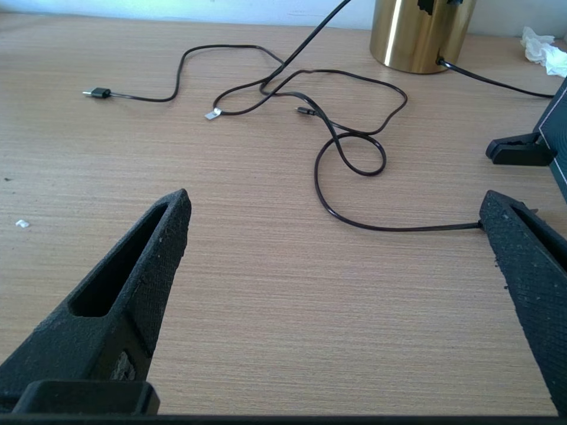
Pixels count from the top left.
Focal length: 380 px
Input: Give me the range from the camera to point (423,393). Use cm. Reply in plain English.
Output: From the viewpoint of this photo, point (423,393) is 25.4 cm away.
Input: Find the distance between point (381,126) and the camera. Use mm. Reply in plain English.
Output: From the viewpoint of this photo, point (381,126) is 407 mm away.
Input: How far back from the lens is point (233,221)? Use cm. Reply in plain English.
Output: From where the picture was taken, point (233,221) is about 34.6 cm away.
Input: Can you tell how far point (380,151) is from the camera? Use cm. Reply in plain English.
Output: Along the camera's viewing axis, point (380,151) is 39.8 cm out.
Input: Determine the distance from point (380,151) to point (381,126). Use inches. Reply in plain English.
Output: distance from point (380,151) to point (381,126) is roughly 1.2 in
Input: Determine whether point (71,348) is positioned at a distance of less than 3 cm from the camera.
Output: no
